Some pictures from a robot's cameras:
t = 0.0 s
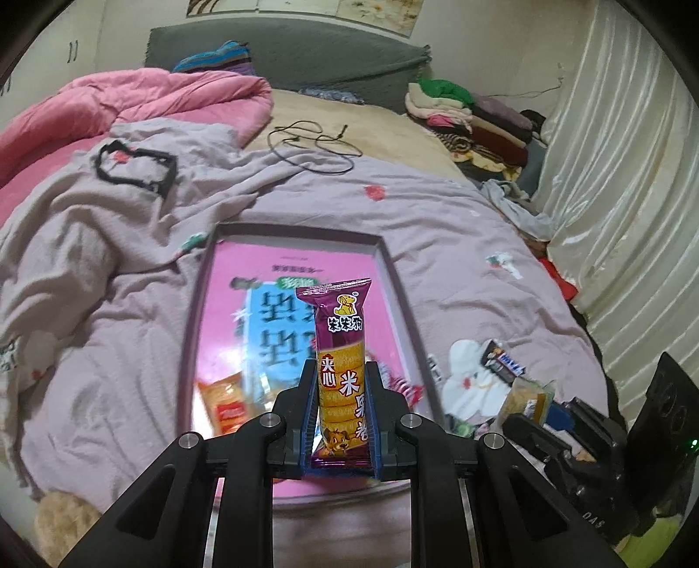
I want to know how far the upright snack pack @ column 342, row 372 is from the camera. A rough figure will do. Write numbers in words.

one hundred three millimetres

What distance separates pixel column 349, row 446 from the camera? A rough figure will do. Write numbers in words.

one hundred one millimetres

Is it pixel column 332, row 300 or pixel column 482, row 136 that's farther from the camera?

pixel column 482, row 136

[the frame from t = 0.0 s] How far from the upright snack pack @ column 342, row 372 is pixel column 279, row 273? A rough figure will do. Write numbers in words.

two hundred thirty millimetres

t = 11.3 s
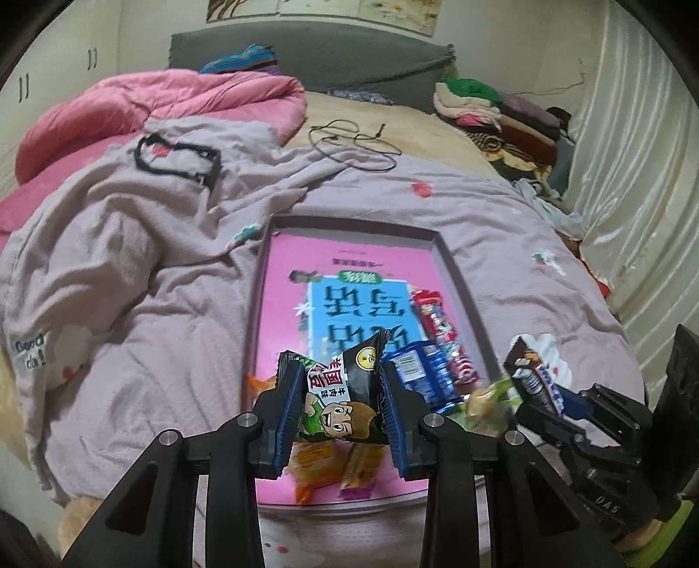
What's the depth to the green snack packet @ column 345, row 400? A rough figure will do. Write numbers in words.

one hundred eight millimetres

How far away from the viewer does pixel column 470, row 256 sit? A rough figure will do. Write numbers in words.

three hundred seventy-two millimetres

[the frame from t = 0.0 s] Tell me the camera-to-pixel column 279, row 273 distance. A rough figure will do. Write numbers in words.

three hundred twelve millimetres

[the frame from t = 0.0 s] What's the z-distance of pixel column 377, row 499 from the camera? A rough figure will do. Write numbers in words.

one hundred eighty-seven millimetres

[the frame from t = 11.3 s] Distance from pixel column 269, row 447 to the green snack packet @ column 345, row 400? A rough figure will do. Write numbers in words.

forty-four millimetres

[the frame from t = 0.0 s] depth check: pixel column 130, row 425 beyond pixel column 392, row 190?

no

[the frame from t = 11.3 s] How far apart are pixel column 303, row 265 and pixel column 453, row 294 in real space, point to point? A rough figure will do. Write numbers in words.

one hundred seventy-eight millimetres

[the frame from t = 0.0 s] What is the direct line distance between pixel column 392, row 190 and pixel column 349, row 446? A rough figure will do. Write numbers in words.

five hundred forty-three millimetres

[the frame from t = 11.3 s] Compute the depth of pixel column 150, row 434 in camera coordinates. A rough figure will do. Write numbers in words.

one hundred sixty-three millimetres

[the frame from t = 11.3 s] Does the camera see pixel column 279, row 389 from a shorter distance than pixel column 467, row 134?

yes

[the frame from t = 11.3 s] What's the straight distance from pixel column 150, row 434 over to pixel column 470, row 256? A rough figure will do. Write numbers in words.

four hundred forty-eight millimetres

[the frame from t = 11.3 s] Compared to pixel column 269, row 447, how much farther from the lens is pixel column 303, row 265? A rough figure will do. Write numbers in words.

two hundred twenty-eight millimetres

